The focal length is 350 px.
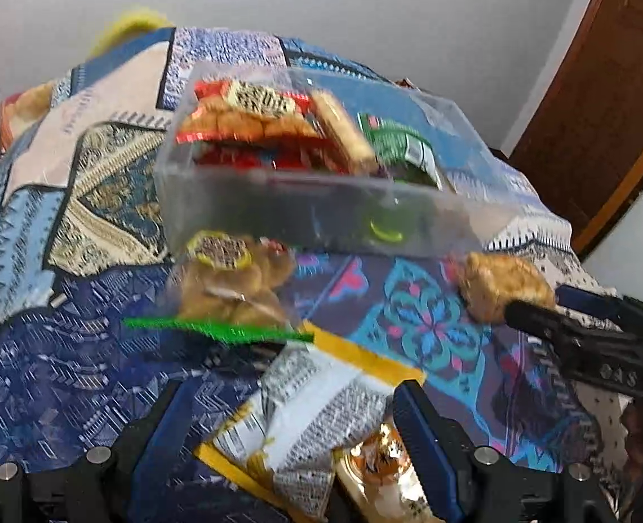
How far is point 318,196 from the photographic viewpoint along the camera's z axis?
20.2 cm

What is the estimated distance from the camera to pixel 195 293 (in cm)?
15.4

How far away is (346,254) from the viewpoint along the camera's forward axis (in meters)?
0.242

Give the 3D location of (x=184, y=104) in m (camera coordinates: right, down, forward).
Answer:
(-0.092, -0.111, 0.210)

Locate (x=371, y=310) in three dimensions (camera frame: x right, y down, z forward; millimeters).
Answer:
(32, 30, 215)

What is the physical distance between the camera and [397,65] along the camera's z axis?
1.394 meters

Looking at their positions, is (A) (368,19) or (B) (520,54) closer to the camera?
(A) (368,19)

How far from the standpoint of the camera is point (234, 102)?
185 millimetres

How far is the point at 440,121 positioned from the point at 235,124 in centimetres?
24.5

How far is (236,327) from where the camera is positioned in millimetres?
145

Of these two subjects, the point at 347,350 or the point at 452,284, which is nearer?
the point at 347,350

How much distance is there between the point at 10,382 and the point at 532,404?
1.081 feet

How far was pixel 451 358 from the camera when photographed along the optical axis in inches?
7.86

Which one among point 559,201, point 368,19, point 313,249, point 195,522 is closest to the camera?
point 195,522

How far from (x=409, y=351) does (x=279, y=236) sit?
10.9 cm

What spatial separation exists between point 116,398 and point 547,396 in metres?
0.273

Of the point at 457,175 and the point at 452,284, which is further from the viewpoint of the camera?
the point at 457,175

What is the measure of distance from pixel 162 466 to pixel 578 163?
2172 millimetres

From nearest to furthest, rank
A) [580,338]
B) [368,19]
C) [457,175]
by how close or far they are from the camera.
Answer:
[580,338] → [457,175] → [368,19]

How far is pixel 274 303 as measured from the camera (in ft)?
0.570

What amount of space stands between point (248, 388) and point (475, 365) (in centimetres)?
14.0

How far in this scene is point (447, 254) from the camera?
0.264 meters

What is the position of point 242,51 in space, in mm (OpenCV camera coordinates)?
(-105, -302, 420)
